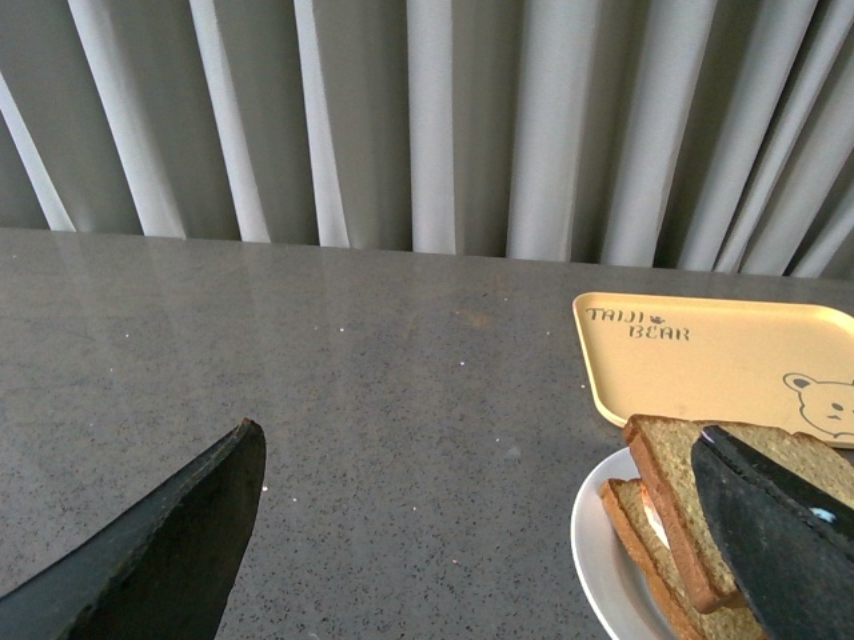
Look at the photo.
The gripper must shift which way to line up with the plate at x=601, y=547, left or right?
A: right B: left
A
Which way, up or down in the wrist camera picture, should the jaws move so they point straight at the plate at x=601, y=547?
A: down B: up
A
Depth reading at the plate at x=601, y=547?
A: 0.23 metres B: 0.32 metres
B
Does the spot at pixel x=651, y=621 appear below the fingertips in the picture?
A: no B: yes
B
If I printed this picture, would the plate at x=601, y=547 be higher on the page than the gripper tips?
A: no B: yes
A
